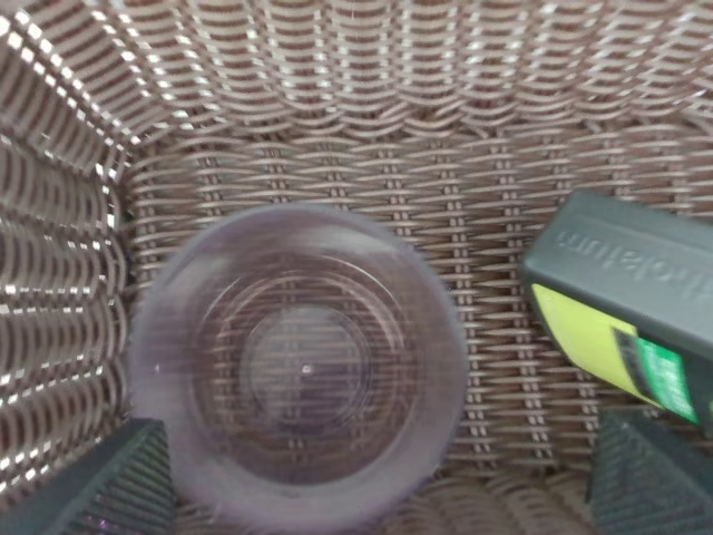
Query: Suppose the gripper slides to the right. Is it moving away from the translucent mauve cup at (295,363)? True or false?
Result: True.
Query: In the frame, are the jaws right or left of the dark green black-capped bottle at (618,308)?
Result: Left.
